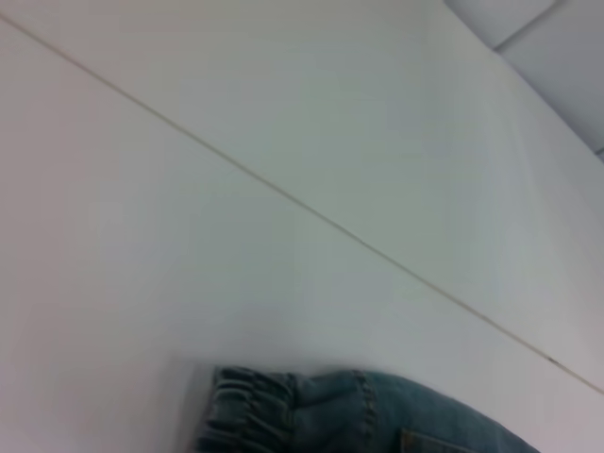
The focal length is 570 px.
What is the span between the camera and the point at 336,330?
1.164 feet

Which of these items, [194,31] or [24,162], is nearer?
[24,162]

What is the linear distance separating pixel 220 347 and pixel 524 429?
11.42 inches

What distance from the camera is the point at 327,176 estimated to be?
1.415 ft

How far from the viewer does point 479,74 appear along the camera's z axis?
838mm

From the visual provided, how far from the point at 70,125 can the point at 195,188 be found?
7.4 centimetres

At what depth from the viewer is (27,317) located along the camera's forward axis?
23.1cm

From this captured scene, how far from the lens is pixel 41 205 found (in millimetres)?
258

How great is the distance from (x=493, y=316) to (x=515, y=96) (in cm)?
52.4

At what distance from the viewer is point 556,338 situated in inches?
22.92

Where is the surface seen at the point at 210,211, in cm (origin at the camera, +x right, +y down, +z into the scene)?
(-4.8, -1.0, 32.9)

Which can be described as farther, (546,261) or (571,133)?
(571,133)

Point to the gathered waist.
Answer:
(250,415)

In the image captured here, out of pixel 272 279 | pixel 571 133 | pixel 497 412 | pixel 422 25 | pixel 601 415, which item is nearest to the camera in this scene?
pixel 272 279

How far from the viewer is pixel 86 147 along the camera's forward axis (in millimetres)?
291

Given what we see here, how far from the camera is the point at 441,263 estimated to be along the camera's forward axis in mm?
489

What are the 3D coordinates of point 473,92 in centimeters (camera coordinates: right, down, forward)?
(23.8, -18.2, 77.6)

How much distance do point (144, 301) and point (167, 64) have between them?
0.166m
